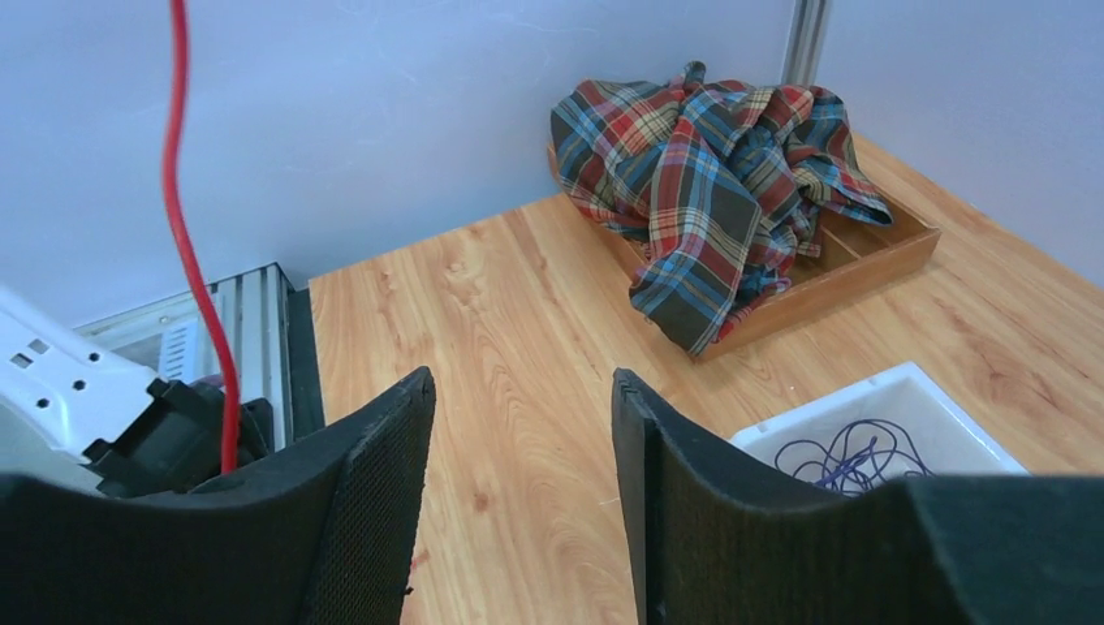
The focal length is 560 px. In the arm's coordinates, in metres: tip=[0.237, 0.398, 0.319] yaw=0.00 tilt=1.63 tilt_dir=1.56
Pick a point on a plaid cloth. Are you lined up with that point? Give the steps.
Plaid cloth: at (707, 168)
Where the gripper would land if lowered vertically: below the picture
Gap right in the picture ≈ 0.126 m
Gap up in the picture ≈ 0.322 m
Picture right, in the arm's axes = (cos(yaw), sin(yaw)) = (cos(0.00), sin(0.00)) = (1.000, 0.000)
Picture up, in the arm's axes = (-sin(yaw), cos(yaw)) = (0.000, 1.000)
Move = gap right × picture right + gap up × picture up = 0.126 × (1.000, 0.000) + 0.322 × (0.000, 1.000) = (0.126, 0.322) m
Target = tip + move = (0.237, 0.398) + (0.126, 0.322) = (0.363, 0.720) m
Distance to move = √(0.126² + 0.322²) = 0.346 m
Lined up (within 0.02 m)? 0.346 ≥ 0.02, so no
